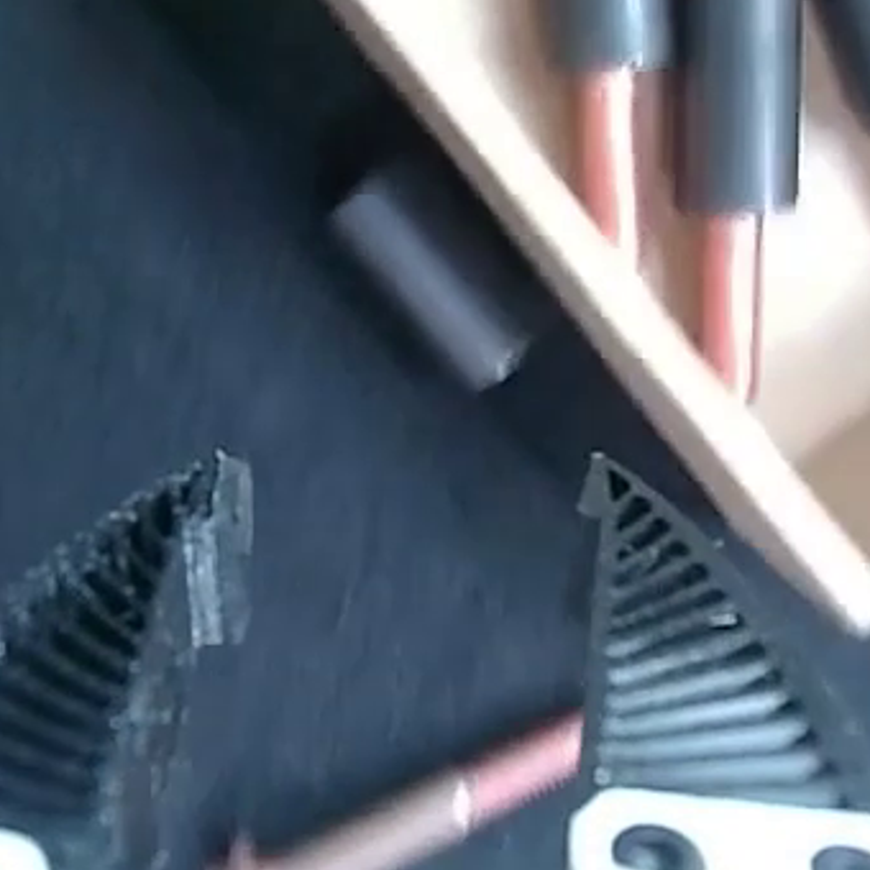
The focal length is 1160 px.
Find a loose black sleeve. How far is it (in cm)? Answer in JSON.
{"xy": [431, 280], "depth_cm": 17.8}
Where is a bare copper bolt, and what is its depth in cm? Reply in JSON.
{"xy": [392, 840], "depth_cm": 19.9}
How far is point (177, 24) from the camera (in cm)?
17.8
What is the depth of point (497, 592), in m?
0.196
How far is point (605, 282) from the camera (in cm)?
15.0
